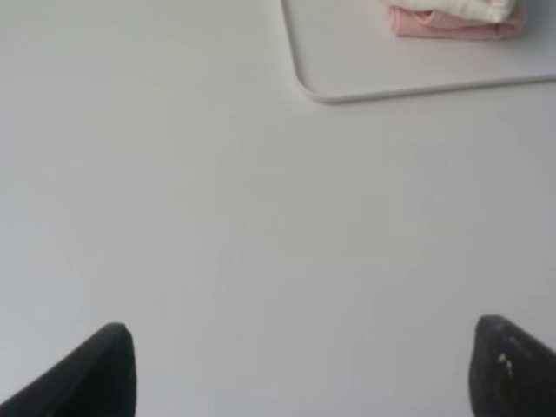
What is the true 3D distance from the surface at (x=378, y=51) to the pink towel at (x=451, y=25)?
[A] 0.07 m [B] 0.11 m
A

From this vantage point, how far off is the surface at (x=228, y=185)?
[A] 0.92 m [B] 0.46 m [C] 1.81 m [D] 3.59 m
B

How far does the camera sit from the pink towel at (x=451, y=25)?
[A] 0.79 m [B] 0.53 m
B

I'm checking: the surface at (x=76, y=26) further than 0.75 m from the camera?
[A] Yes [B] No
B

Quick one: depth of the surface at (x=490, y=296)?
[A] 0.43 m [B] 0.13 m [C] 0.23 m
A

